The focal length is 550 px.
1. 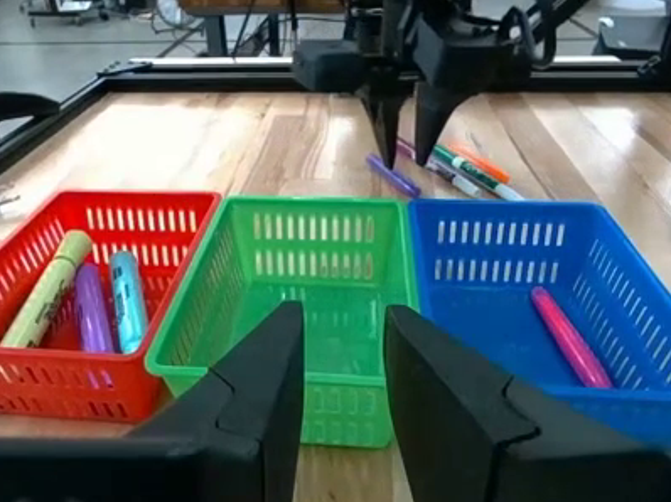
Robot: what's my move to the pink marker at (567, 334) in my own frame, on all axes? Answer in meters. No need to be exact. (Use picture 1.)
0.13 right / 0.10 down / 0.16 forward

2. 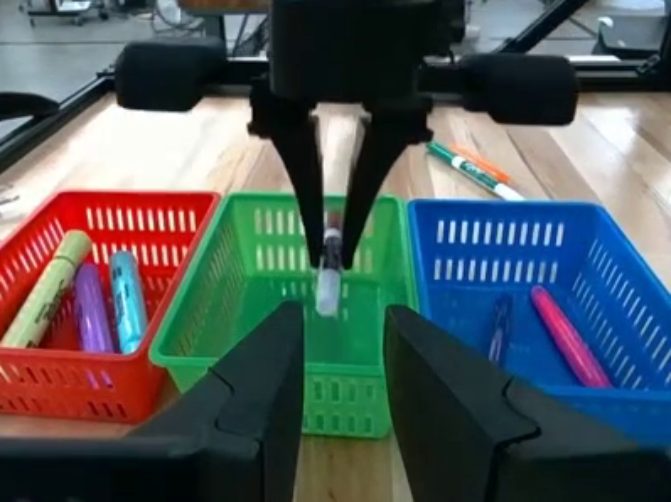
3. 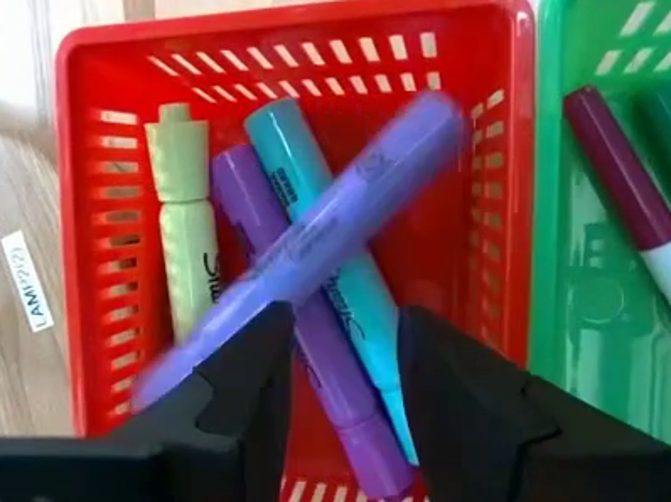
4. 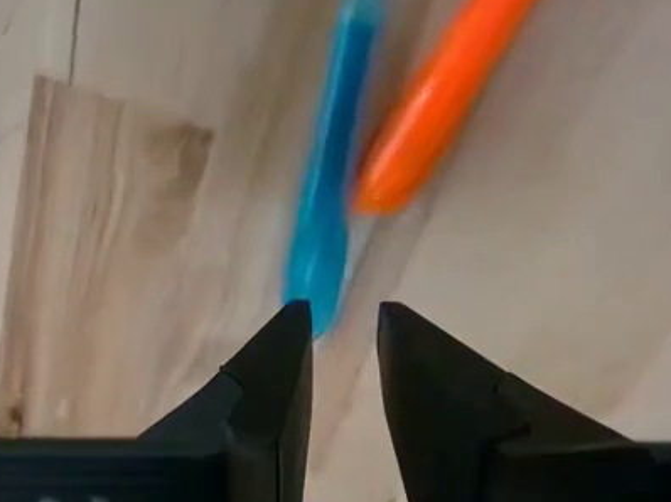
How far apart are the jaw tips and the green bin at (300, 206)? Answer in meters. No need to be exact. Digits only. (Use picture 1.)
0.23

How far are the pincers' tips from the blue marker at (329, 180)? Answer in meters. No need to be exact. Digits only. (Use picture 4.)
0.04

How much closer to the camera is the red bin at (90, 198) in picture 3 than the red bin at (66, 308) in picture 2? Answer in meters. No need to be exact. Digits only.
0.18

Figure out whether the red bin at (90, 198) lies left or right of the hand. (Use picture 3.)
left

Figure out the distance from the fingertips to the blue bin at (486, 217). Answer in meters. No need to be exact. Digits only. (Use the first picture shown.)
0.25

